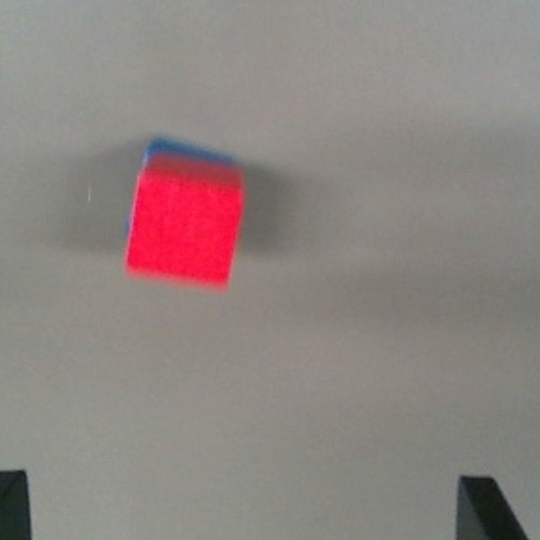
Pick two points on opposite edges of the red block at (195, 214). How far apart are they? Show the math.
Actual size ≈ 5.3 cm
Edge pixels: (131, 205), (241, 222)
Size in the image = sqrt((241 - 131)^2 + (222 - 205)^2) = 111 px
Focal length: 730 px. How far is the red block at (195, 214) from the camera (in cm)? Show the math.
Depth = focal length * actual size / size in the image = 730 * 5.3 / 111 = 34.9 cm
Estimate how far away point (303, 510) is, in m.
0.50
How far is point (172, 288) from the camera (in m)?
0.45
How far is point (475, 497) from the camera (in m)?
0.14
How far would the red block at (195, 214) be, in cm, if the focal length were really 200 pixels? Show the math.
Depth = focal length * actual size / size in the image = 200 * 5.3 / 111 = 9.5 cm
